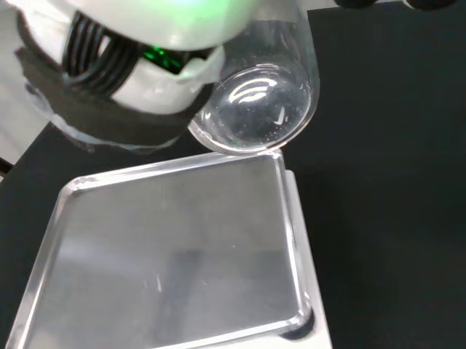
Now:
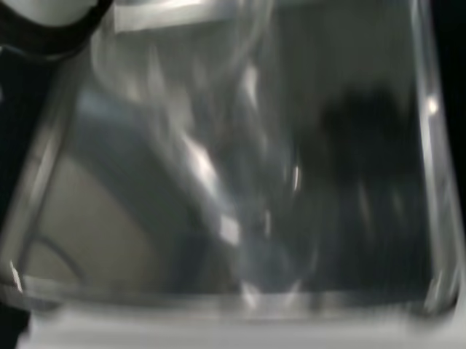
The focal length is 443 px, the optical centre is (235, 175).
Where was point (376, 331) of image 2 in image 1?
out of view
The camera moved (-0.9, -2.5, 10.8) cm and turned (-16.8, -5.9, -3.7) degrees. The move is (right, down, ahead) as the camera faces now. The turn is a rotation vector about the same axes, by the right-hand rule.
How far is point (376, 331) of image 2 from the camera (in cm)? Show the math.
In image 1: out of view, so can't triangulate
Depth ~ 16.3 cm
